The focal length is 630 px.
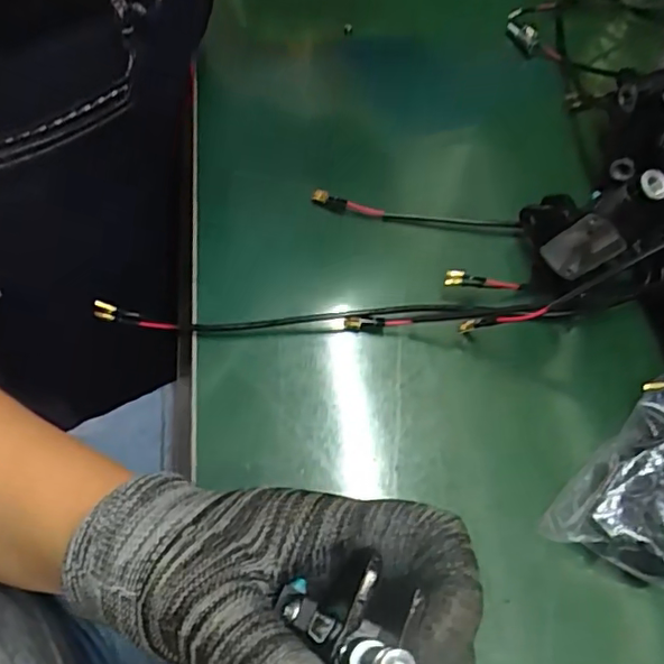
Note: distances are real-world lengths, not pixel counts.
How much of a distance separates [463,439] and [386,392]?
0.150 ft

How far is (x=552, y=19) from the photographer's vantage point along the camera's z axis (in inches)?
21.38

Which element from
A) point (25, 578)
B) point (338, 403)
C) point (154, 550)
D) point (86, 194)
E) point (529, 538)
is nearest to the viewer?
point (154, 550)

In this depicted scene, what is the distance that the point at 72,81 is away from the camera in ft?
1.10

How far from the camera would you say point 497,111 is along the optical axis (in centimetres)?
55.7

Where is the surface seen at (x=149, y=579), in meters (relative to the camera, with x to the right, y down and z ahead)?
(-0.056, 0.077, 0.193)

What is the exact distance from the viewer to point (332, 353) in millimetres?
336

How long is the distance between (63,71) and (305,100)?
296 mm

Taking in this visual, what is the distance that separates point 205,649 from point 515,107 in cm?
50.4

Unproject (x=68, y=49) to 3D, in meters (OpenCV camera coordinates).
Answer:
(-0.133, -0.142, 0.330)

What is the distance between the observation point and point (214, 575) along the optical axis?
18.6cm

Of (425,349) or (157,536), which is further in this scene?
(425,349)

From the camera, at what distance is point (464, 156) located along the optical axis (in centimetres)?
58.7

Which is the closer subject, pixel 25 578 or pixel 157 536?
pixel 157 536

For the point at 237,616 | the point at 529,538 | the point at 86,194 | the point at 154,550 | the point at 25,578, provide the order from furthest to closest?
the point at 86,194 > the point at 529,538 > the point at 25,578 > the point at 154,550 > the point at 237,616

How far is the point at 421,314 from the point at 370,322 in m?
0.03

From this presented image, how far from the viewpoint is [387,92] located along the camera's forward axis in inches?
23.33

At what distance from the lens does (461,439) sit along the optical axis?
0.32m

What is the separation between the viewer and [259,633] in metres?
0.17

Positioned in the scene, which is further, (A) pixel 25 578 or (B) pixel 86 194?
(B) pixel 86 194

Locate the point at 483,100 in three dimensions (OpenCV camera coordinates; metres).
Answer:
(0.132, -0.200, 0.559)

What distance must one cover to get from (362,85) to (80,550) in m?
0.51

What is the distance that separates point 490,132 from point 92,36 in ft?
1.16
